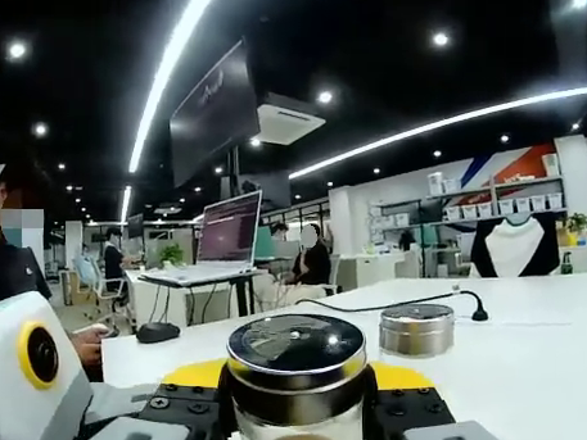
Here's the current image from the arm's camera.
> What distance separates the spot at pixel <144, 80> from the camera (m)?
It's 2.522 meters away.
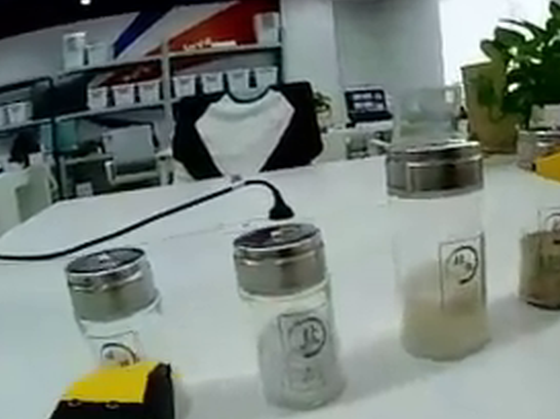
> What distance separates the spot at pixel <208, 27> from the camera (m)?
It's 5.179 meters away.
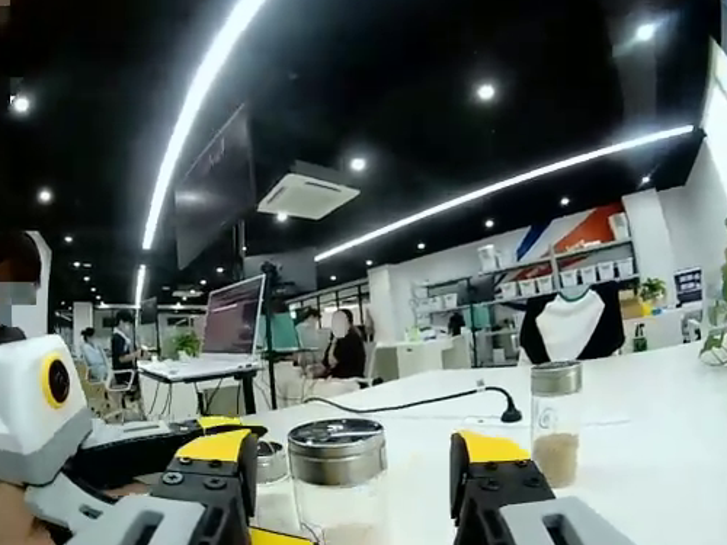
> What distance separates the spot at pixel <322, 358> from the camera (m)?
It's 2.709 meters away.
